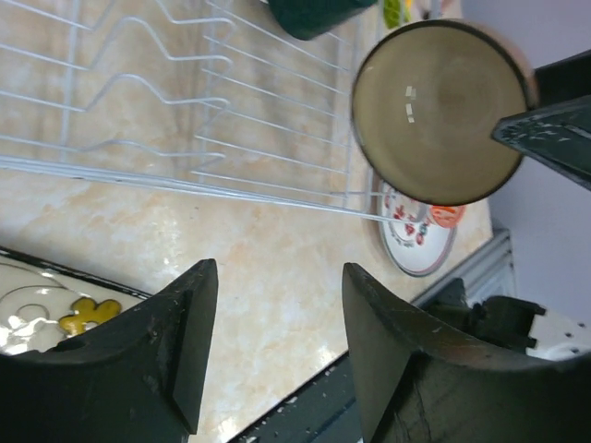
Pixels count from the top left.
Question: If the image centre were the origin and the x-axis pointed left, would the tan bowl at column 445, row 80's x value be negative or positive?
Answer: negative

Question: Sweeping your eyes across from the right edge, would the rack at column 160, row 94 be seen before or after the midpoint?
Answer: after

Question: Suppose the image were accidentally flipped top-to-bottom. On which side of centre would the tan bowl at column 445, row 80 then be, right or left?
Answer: right

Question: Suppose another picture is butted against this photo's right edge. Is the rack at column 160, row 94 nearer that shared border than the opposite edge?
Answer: no

